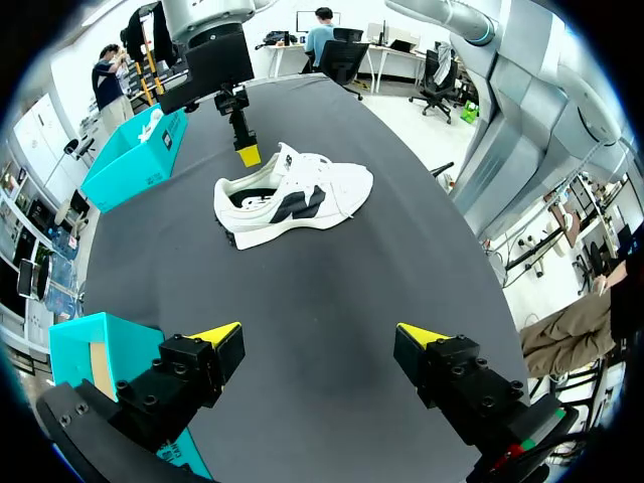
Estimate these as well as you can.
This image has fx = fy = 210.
In the comparison between the surface at [317, 282] and the surface at [367, 92], the closer to the camera is the surface at [317, 282].
Of the pair the surface at [279, 236] and the surface at [282, 350], the one farther out is the surface at [279, 236].
In this photo, of the surface at [335, 193] and the surface at [253, 359], the more distant one is the surface at [335, 193].
From the surface at [317, 282] to the surface at [279, 236] it is 10.6 centimeters.
The surface at [287, 261] sits 34.8 centimeters from the camera.
